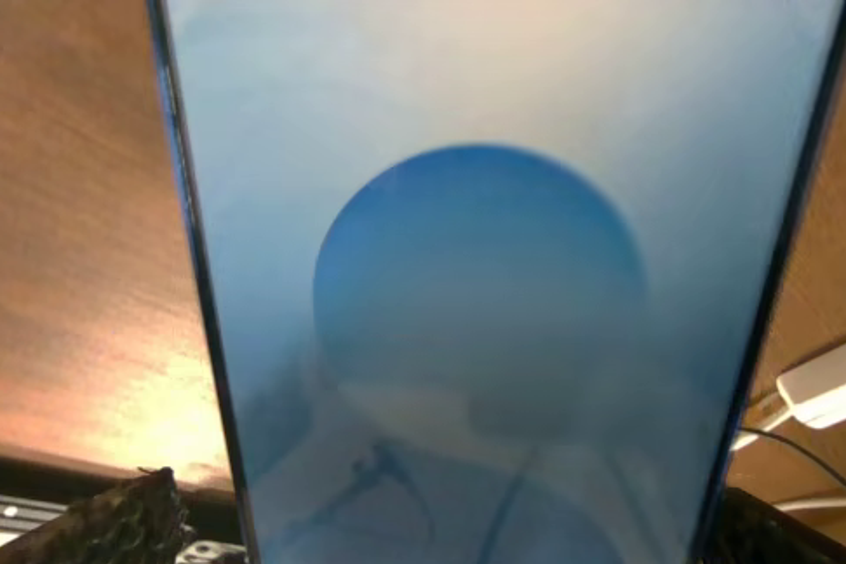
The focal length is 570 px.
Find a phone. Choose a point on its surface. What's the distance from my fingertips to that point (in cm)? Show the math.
Where the fingertips would meet: pixel (443, 514), depth ≈ 9.5 cm
Phone: pixel (493, 176), depth ≈ 6.6 cm
Ahead = object depth − fingertip depth = 6.6 − 9.5 = -2.9 cm
Right of the fingertips ≈ 0.6 cm
Down from the fingertips ≈ -5.0 cm
Distance = √(ahead² + right² + down²) = √((-2.9)² + 0.6² + (-5.0)²) = 5.8 cm
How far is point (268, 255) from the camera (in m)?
0.07
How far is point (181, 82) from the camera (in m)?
0.06
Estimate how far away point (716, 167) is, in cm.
6.5
